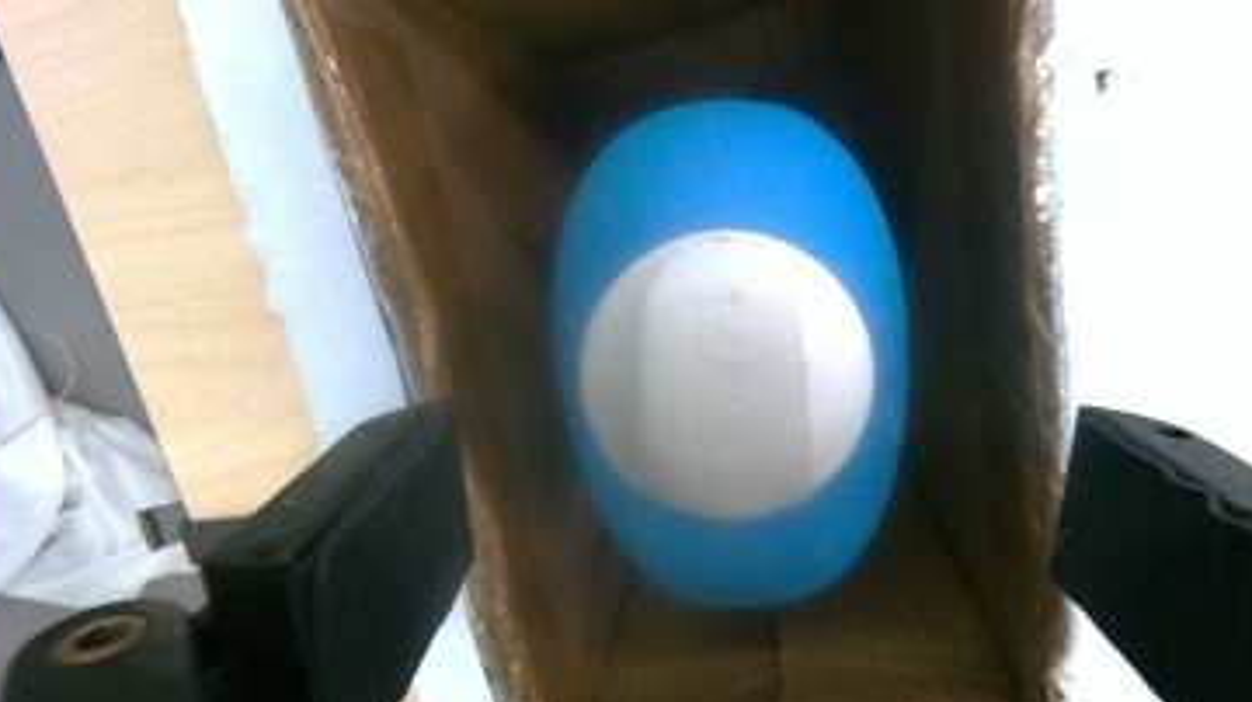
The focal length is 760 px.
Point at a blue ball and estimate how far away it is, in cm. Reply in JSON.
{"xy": [732, 321], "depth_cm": 8.3}
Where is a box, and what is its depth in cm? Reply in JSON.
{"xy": [474, 95], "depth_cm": 15.8}
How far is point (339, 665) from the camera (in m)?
0.069
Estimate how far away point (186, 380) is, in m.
0.318
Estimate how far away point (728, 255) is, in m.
0.082
